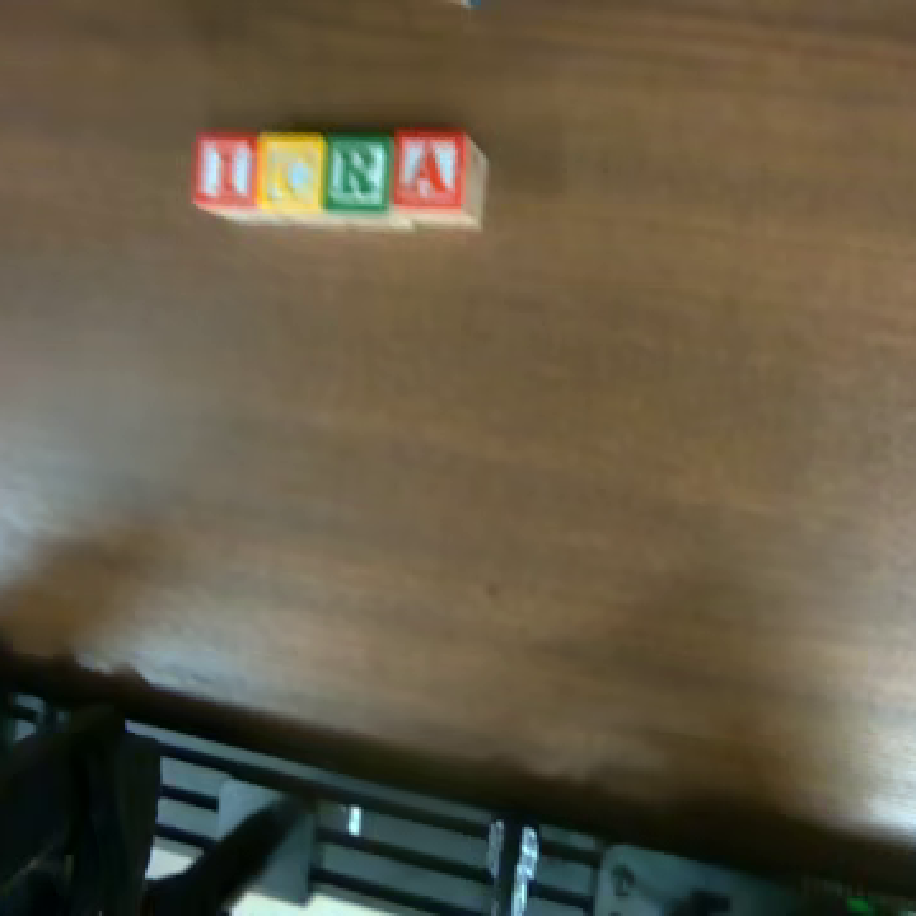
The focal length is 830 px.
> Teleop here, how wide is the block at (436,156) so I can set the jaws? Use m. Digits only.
0.036
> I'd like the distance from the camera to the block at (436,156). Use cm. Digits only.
33.0
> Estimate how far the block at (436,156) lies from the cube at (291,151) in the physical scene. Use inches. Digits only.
2.5
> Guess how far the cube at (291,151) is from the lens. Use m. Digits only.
0.343
